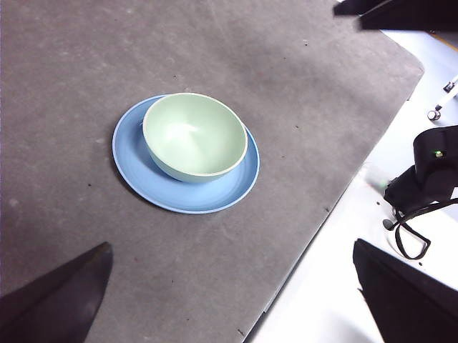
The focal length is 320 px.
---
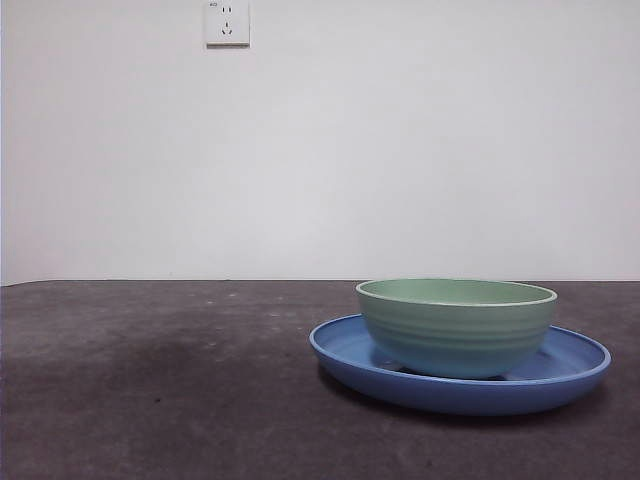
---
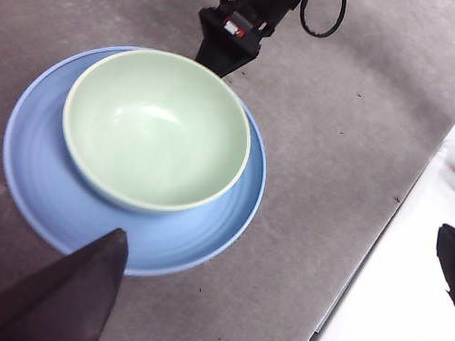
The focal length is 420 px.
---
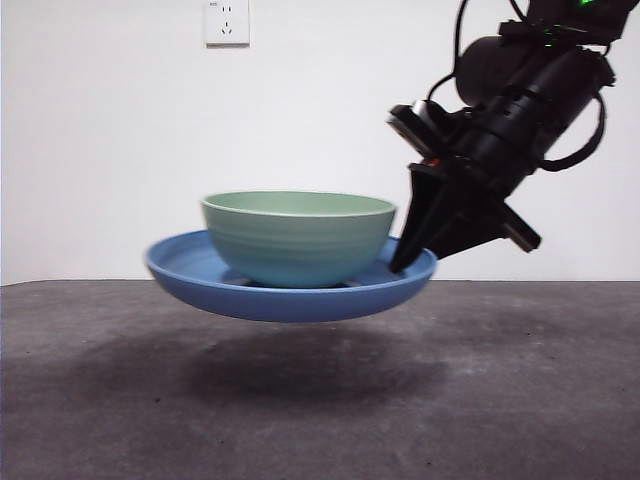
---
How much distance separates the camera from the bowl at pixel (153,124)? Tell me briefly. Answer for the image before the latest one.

The bowl at pixel (153,124) sits about 373 mm away.

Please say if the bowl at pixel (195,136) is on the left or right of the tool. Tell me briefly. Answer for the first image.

It's left for the bowl at pixel (195,136).

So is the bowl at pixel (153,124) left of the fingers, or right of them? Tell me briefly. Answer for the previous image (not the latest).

Confirmed: left.

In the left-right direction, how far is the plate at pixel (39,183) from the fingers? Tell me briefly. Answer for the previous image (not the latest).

Probably 183 mm to the left.

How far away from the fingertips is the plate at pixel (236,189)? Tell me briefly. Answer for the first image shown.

The fingertips are 326 mm from the plate at pixel (236,189).

